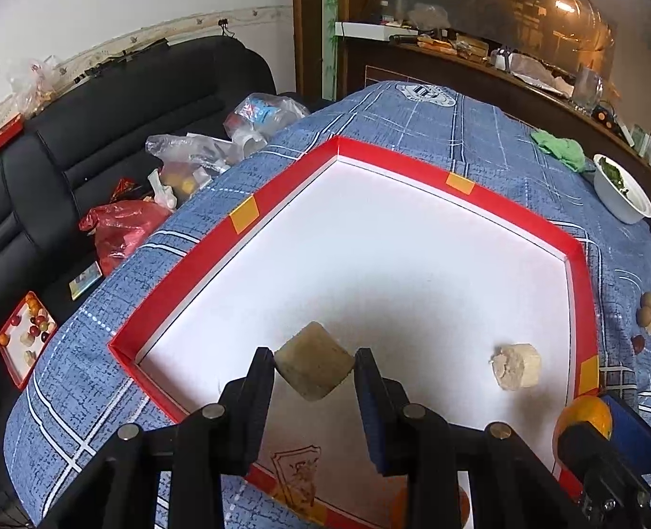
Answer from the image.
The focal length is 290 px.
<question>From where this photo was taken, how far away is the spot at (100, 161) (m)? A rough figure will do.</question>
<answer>0.61</answer>
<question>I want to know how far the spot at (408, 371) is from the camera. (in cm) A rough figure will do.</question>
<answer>14</answer>
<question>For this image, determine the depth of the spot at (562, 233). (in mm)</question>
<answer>189</answer>
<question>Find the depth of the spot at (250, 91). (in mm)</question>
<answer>904</answer>
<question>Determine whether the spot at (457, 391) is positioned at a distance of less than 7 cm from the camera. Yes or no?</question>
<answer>No.</answer>
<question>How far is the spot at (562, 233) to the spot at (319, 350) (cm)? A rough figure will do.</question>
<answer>23</answer>
